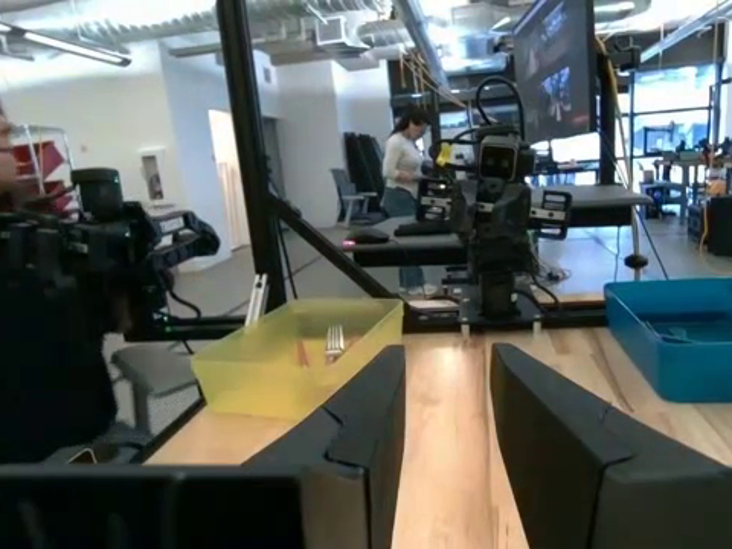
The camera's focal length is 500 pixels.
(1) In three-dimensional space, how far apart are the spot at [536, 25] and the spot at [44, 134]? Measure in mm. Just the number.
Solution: 4887
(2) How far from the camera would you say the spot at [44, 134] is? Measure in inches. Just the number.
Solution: 187.2
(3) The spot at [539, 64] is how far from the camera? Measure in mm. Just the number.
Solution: 1289
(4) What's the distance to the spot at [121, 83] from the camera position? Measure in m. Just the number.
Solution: 4.913
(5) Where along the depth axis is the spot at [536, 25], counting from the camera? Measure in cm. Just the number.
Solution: 127.5
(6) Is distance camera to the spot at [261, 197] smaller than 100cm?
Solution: yes
